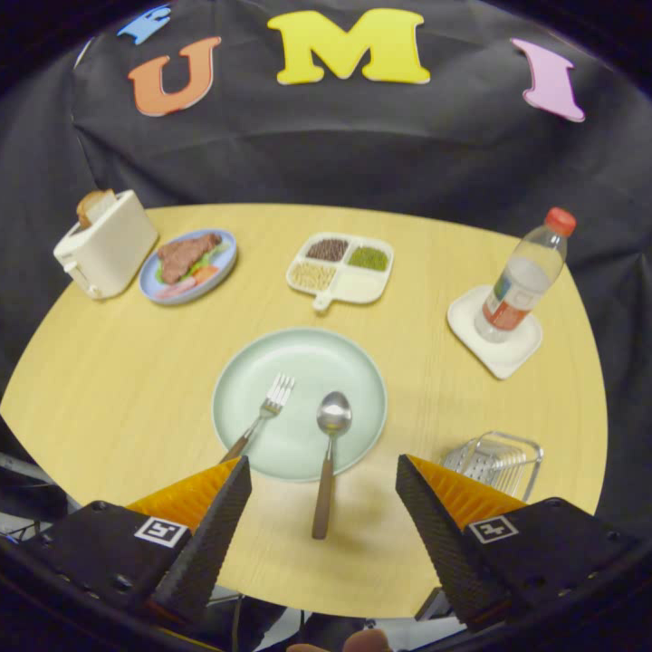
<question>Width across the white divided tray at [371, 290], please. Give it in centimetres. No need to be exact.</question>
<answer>Something like 16 cm.</answer>
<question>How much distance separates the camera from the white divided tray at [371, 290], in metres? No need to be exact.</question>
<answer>About 0.44 m from the camera.</answer>
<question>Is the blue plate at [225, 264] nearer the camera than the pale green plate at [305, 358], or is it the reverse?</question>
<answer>The pale green plate, by the look of it.</answer>
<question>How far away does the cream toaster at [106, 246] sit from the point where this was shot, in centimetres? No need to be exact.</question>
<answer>The camera is 37 cm from the cream toaster at [106, 246].</answer>
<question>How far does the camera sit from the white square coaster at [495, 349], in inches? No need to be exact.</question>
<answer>That's 14 in.</answer>
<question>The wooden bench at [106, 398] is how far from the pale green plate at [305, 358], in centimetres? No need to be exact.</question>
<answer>Roughly 32 cm in a straight line.</answer>
